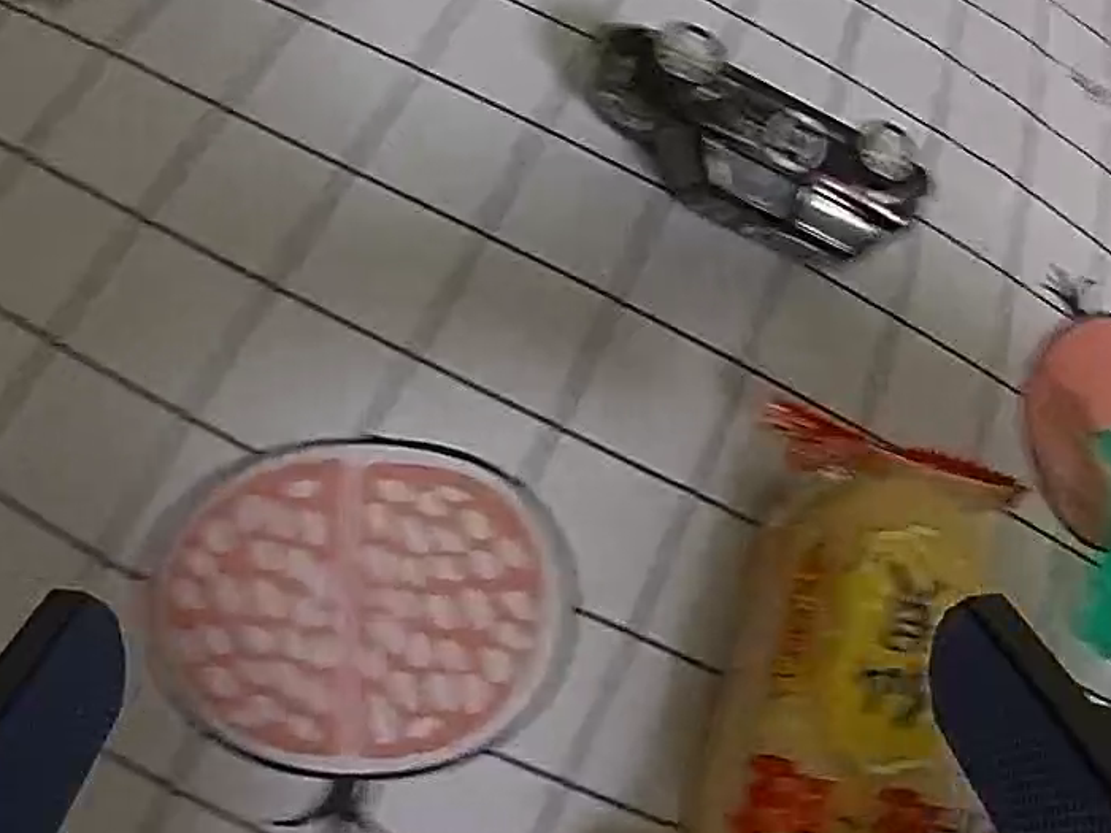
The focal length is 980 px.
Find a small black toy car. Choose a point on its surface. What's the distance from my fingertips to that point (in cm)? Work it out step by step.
Where the fingertips would meet: pixel (519, 581), depth: about 13.1 cm
Small black toy car: pixel (776, 170), depth: about 18.0 cm
Forward = object depth - fingertip depth = 18.0 - 13.1 = 4.9 cm
Right of the fingertips: about 4.9 cm
Down from the fingertips: about -6.5 cm
Total distance = sqrt(forward^2 + right^2 + down^2) = sqrt(4.9^2 + 4.9^2 + (-6.5)^2) = 9.5 cm
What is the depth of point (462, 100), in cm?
20.1
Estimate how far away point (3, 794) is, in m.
0.073
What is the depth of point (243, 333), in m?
0.172
